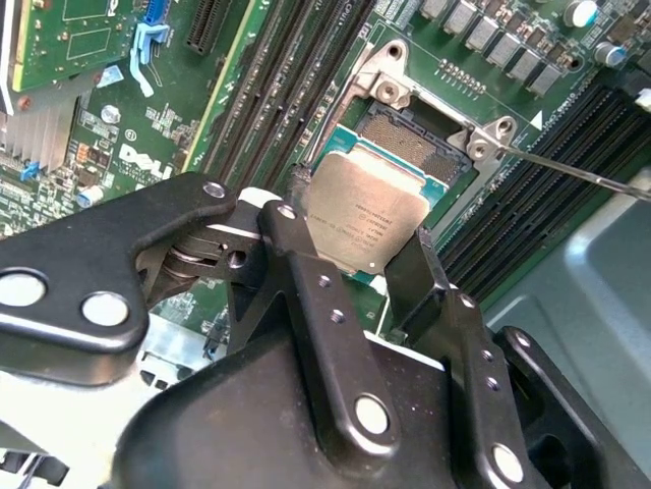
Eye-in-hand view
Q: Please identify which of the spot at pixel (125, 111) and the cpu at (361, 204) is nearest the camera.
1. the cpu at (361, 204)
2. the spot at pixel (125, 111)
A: 1
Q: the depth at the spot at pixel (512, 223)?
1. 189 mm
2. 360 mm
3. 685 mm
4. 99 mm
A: 1
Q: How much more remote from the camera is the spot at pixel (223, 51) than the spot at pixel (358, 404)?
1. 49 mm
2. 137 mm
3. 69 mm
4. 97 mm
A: 4
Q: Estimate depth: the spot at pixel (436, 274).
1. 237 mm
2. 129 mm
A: 2
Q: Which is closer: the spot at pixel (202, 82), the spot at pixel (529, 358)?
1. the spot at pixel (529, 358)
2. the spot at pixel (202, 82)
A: 1
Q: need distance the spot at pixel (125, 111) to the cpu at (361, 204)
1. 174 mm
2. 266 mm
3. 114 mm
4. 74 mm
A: 3
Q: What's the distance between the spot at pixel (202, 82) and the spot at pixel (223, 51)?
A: 15 mm
